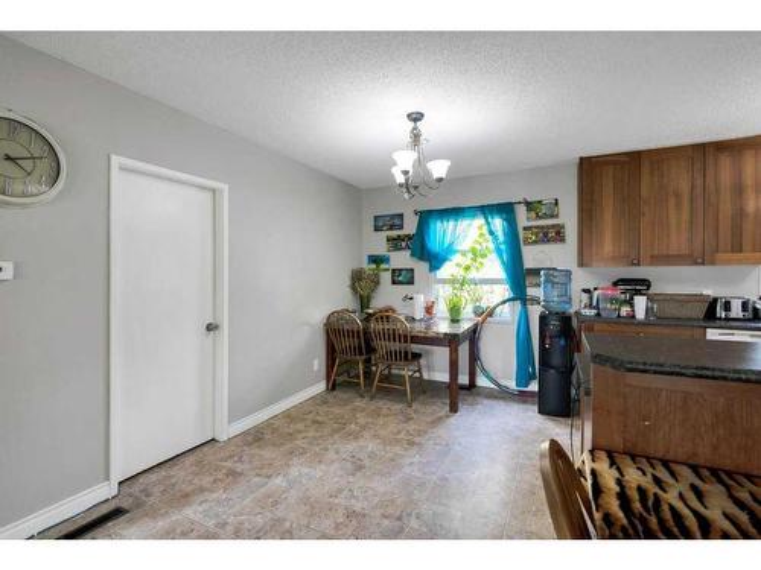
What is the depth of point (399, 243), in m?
4.492
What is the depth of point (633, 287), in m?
3.320
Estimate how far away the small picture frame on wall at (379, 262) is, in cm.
459.4
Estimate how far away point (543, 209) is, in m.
3.775
